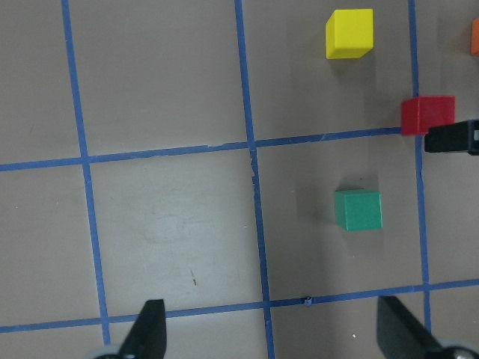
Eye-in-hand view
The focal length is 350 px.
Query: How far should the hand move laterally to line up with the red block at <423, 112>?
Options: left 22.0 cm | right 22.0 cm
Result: right 22.0 cm
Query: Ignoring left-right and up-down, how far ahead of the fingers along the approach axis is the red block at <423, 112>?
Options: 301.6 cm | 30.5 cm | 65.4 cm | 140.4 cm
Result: 30.5 cm
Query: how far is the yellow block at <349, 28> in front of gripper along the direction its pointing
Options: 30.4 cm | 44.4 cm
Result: 30.4 cm
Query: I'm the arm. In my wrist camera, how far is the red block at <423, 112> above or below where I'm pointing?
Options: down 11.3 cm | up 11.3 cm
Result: up 11.3 cm
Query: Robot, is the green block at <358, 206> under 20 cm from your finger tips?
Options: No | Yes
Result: No
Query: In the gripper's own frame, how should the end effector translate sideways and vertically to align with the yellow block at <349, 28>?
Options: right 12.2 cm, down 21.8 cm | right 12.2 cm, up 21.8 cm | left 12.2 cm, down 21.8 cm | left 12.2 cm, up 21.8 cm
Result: right 12.2 cm, up 21.8 cm
